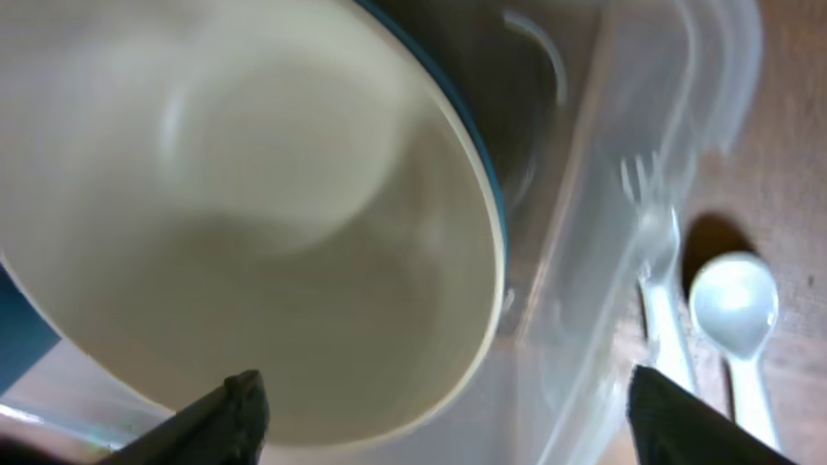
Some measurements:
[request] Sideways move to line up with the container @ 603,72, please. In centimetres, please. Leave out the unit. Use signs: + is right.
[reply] 6.1
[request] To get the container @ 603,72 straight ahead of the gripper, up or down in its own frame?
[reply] up
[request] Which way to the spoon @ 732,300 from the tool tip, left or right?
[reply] right
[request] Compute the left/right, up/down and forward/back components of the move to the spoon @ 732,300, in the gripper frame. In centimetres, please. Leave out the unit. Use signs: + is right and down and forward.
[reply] (12.1, 3.0, 8.3)
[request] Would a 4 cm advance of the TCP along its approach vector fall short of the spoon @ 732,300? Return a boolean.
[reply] True
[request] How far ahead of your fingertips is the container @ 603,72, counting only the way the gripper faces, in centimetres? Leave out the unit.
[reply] 10.2
